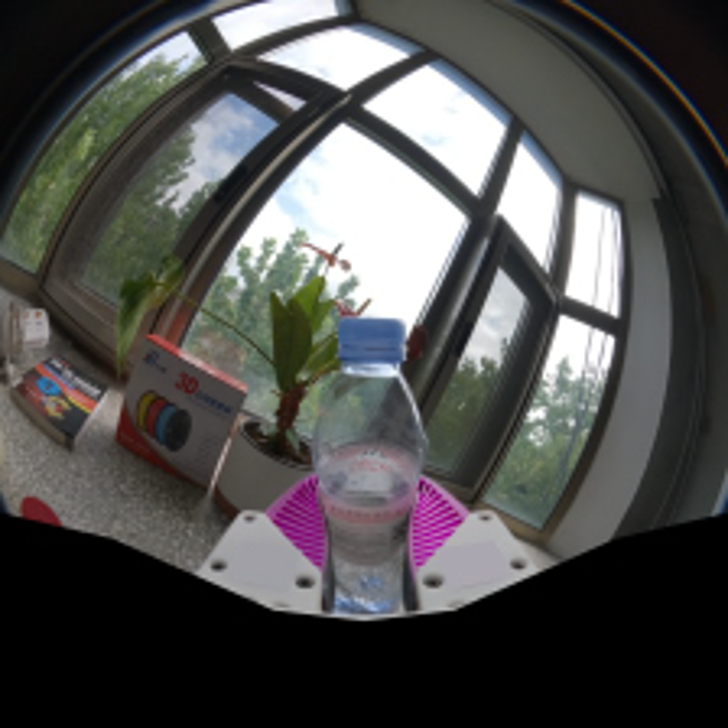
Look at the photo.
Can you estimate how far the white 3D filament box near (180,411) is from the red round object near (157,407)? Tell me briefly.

About 2 in.

